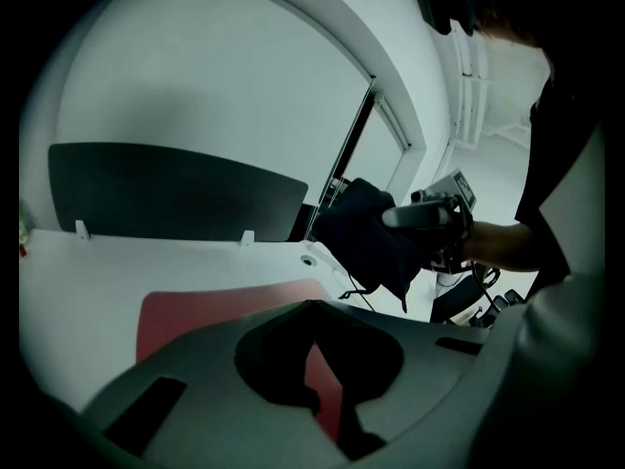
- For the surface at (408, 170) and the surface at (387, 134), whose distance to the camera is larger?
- the surface at (408, 170)
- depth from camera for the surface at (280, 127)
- 47.4cm
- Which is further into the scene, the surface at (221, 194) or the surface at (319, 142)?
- the surface at (319, 142)
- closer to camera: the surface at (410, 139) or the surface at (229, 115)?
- the surface at (229, 115)
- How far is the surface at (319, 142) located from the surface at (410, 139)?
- 103.2cm
